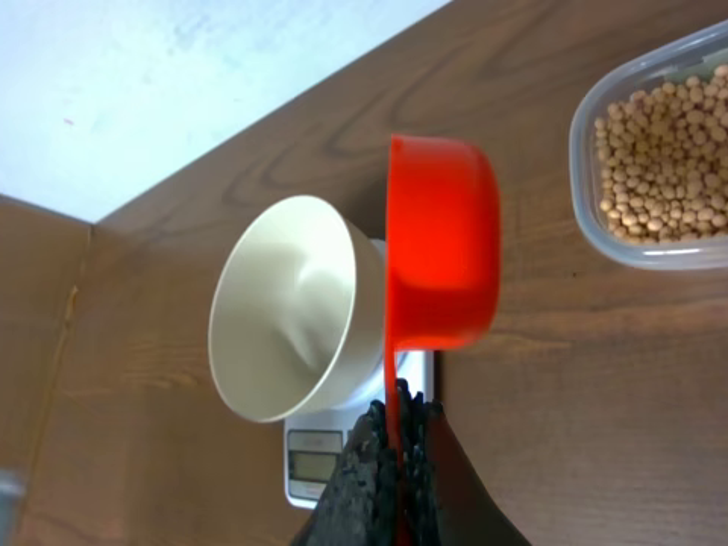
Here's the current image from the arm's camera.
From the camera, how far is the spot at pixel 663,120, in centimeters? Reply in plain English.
The distance between the lens and the spot at pixel 663,120 is 25.2 cm.
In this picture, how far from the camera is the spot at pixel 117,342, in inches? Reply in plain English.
Seen from the camera, the spot at pixel 117,342 lies at a depth of 31.2 in.
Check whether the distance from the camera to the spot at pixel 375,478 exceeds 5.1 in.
No.
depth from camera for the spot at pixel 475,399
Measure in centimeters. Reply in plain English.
The range from the camera to the spot at pixel 475,399 is 34.5 cm.
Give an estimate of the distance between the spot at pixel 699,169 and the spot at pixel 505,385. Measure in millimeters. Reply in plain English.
The spot at pixel 699,169 and the spot at pixel 505,385 sit about 176 mm from each other.
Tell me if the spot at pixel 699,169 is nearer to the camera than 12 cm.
No.
